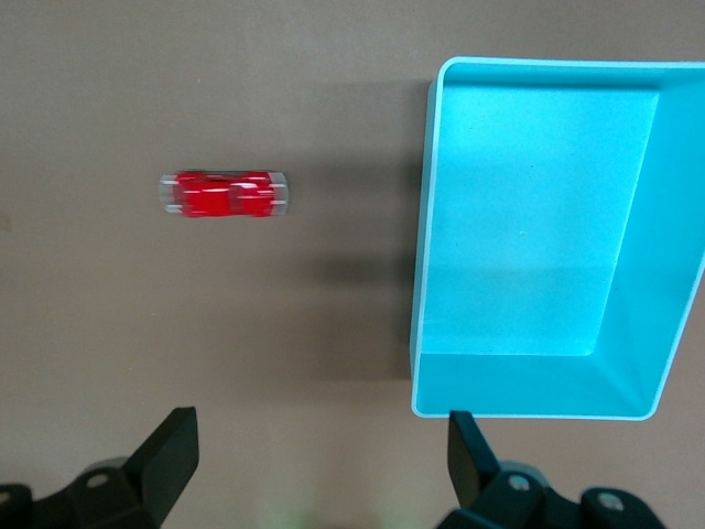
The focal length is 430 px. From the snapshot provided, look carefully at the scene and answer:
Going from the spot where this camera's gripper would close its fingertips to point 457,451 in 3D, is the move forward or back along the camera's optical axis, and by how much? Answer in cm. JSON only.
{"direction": "back", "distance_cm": 3.0}

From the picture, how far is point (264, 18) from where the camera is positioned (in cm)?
38.0

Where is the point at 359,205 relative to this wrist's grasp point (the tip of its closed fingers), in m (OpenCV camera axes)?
(0.015, -0.122, 0.278)

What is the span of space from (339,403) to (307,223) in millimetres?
234

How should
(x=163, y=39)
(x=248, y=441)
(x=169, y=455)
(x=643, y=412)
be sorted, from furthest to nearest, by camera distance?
(x=248, y=441)
(x=643, y=412)
(x=163, y=39)
(x=169, y=455)

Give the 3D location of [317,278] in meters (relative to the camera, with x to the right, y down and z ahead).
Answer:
(-0.041, 0.013, 0.471)

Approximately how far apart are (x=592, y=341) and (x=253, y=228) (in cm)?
41.2

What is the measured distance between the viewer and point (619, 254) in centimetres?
46.0

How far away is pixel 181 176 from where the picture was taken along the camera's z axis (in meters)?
0.42

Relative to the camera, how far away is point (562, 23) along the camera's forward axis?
0.38 meters

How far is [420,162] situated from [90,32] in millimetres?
327

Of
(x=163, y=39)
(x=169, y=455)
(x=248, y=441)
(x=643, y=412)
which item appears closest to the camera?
(x=169, y=455)

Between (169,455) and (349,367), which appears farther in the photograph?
(349,367)

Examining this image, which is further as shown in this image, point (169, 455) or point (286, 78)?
point (286, 78)

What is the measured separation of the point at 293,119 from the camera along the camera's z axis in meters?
0.41

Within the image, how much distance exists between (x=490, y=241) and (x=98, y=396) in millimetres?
507

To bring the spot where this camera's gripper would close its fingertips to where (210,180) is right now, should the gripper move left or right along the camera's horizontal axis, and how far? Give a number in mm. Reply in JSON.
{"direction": "left", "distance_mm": 130}

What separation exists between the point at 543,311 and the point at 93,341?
527 mm

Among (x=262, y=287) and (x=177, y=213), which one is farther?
(x=262, y=287)

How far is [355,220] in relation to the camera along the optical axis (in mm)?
447

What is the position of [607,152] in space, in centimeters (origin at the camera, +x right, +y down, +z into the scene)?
(25.2, -11.4, 42.3)

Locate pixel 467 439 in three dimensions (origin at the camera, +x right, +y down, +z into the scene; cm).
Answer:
(3.3, 5.1, 12.6)

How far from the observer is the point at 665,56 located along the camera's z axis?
392 millimetres

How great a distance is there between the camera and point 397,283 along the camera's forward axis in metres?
0.47

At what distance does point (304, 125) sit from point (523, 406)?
35.5cm

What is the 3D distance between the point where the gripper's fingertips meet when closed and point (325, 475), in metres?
0.47

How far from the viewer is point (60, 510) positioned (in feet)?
0.33
